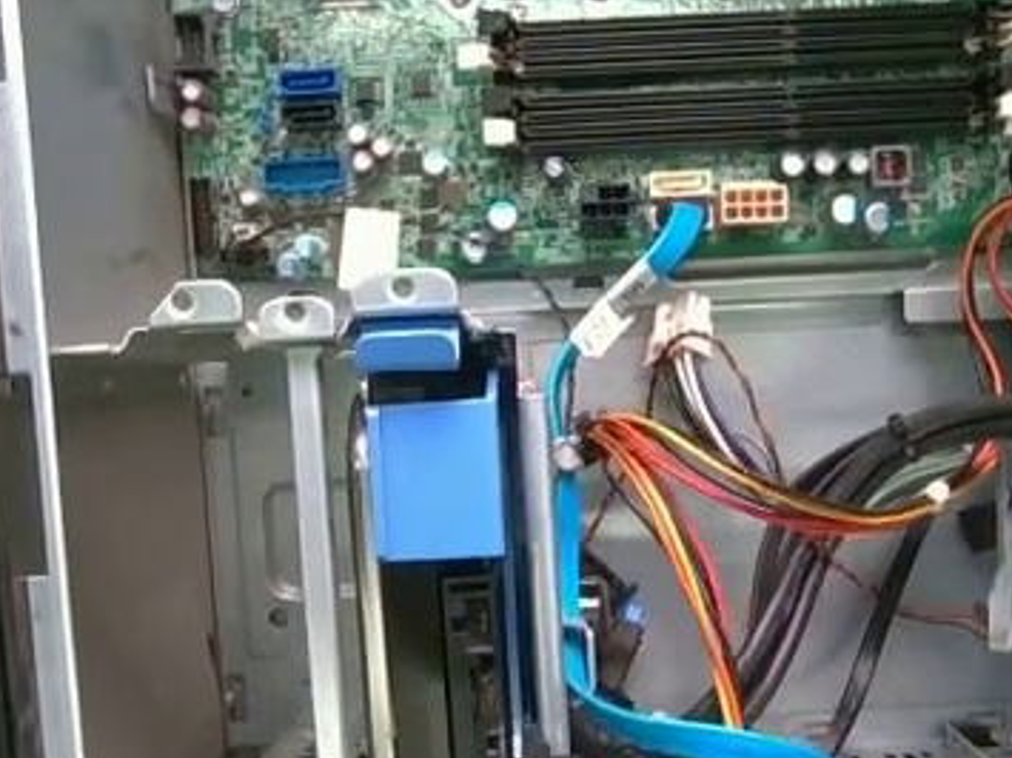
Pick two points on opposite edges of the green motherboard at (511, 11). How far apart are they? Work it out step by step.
True size ≈ 23.1 cm
Endpoints: (178, 11), (1002, 11)
Size in the image = 1002 − 178 = 824 px
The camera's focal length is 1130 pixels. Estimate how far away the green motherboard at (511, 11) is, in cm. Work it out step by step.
Depth = focal length × true size ÷ size in the image = 1130 × 23.1 ÷ 824 = 31.7 cm
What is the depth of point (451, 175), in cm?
32.3
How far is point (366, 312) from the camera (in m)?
0.185
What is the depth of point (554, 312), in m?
0.335
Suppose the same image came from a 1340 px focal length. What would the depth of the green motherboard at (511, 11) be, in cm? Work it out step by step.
Depth = focal length × true size ÷ size in the image = 1340 × 23.1 ÷ 824 = 37.6 cm
